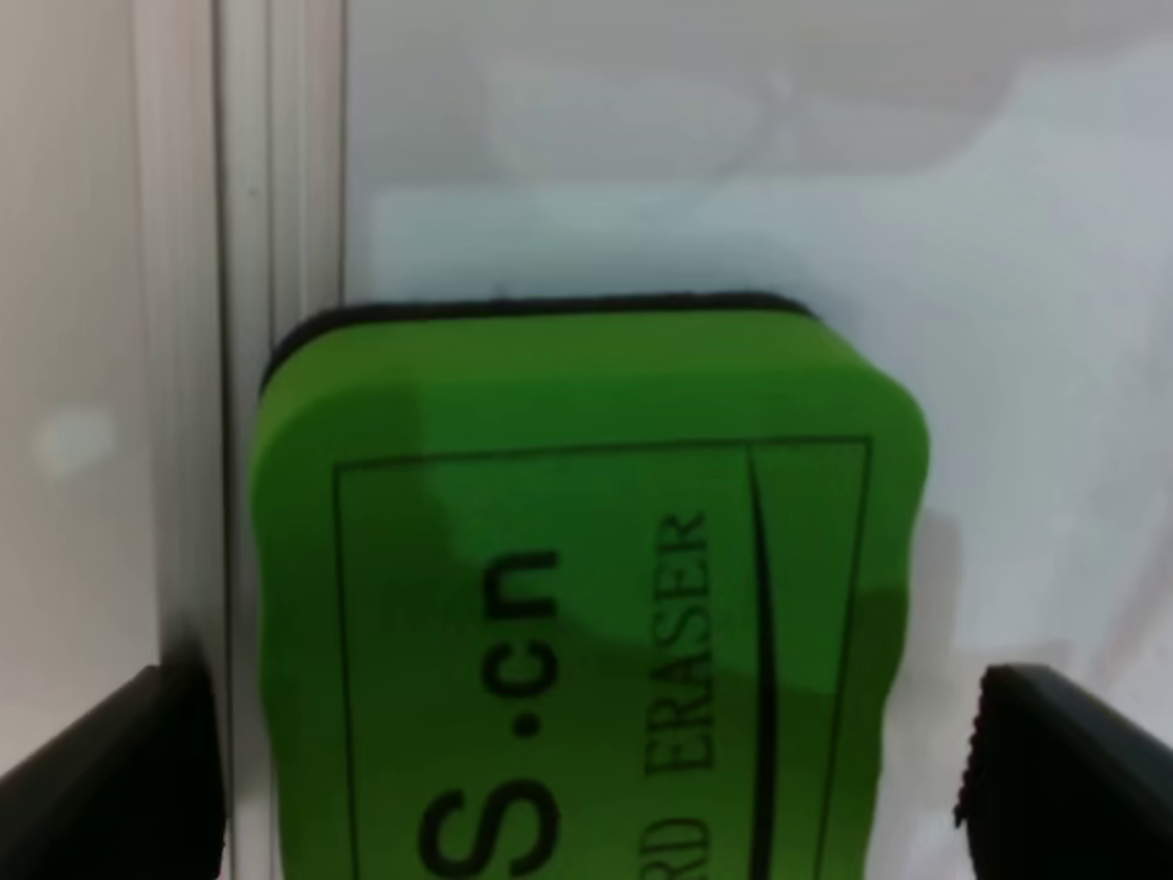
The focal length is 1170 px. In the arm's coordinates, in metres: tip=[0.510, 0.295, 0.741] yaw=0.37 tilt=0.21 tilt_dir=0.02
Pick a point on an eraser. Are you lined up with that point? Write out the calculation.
Eraser: pixel (591, 591)
Spot straight below the gripper: (595, 709)
Offset right in the picture ≈ -0.004 m
Offset up in the picture ≈ 0.027 m
Picture right, in the arm's axes = (cos(yaw), sin(yaw)) = (cos(0.37), sin(0.37)) = (0.932, 0.362)
Picture up, in the arm's axes = (-sin(yaw), cos(yaw)) = (-0.362, 0.932)
Move = offset right × picture right + offset up × picture up = -0.004 × (0.932, 0.362) + 0.027 × (-0.362, 0.932) = (-0.014, 0.024) m
Target = tip + move = (0.510, 0.295) + (-0.014, 0.024) = (0.496, 0.319) m
Length of the move = √((-0.014)² + 0.024²) = 0.028 m
Lined up (within 0.02 m)? 0.028 ≥ 0.02, so no
